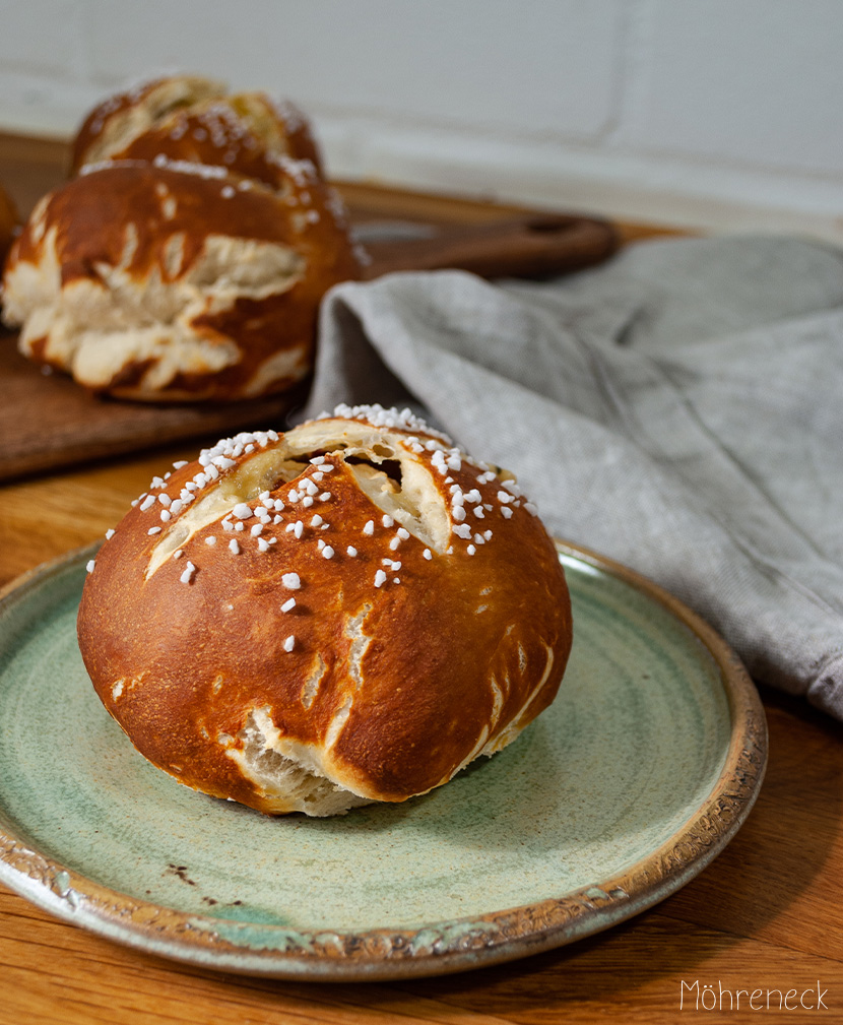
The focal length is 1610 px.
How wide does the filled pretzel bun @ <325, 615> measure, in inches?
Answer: Approx. 4.0 inches
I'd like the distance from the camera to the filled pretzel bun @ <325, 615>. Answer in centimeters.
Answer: Approx. 33.5 centimeters
